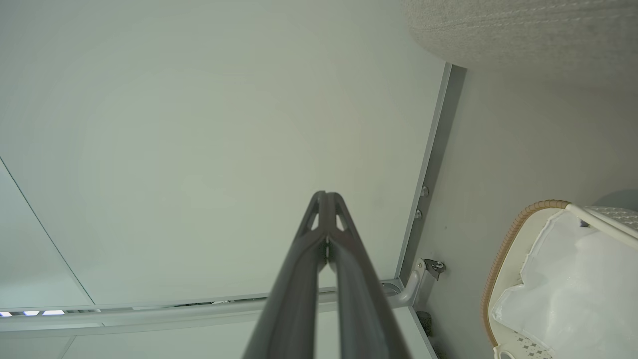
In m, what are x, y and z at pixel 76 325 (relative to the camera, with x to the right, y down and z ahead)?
(-0.881, 0.465, 0.821)

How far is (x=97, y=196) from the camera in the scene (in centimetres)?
67.5

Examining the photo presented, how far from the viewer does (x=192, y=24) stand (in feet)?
1.748

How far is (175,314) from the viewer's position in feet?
2.842

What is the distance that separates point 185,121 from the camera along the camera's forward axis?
62.4 cm

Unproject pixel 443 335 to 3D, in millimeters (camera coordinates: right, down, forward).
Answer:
(417, 467, 807)

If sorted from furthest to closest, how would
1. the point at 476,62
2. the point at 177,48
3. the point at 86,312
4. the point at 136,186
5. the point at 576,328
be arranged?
the point at 86,312
the point at 136,186
the point at 177,48
the point at 576,328
the point at 476,62

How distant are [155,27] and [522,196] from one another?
888 millimetres

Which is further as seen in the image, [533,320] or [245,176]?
[245,176]

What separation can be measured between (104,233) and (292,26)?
32.11 inches

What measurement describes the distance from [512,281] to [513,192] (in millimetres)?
236

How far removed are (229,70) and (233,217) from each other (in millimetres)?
421

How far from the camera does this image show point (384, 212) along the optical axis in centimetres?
84.9

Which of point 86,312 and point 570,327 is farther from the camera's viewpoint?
point 86,312

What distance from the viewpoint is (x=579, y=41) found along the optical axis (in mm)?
136

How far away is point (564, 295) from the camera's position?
0.367 m

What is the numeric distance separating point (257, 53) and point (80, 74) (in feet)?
1.356

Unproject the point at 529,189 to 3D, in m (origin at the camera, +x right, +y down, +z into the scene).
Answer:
(0.444, -0.018, 0.503)

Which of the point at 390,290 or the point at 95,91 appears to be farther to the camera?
the point at 390,290

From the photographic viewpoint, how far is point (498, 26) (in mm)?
181

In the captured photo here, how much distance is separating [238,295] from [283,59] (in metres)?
0.836

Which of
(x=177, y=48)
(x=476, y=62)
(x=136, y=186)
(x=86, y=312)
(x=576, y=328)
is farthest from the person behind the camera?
(x=86, y=312)

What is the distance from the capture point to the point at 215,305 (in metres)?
0.904
